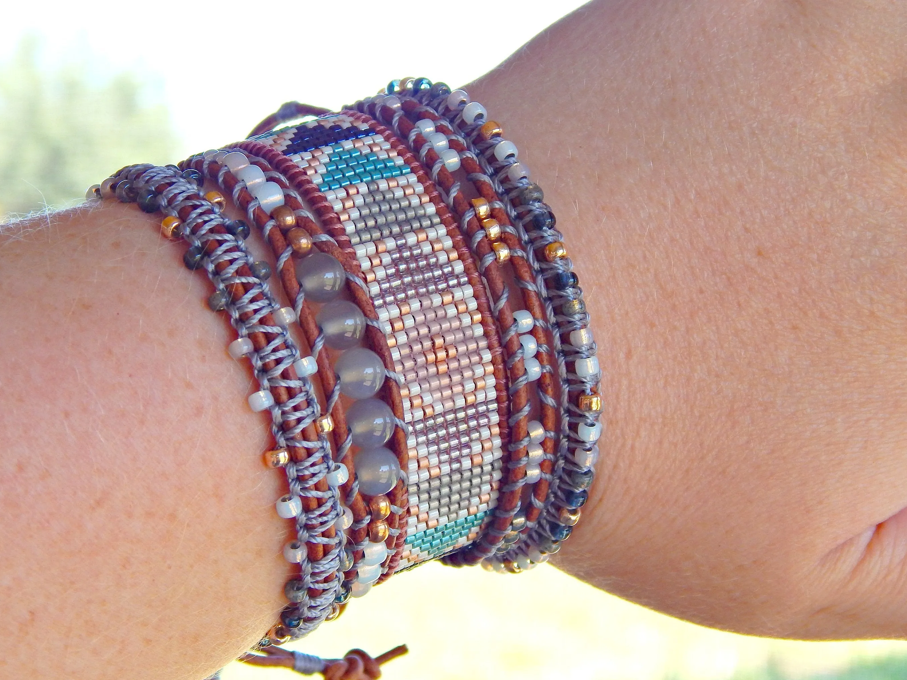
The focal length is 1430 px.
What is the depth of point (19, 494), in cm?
14.9
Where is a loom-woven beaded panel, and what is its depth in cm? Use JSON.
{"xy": [416, 324], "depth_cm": 16.8}
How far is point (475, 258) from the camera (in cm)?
17.2
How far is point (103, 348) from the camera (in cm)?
15.4
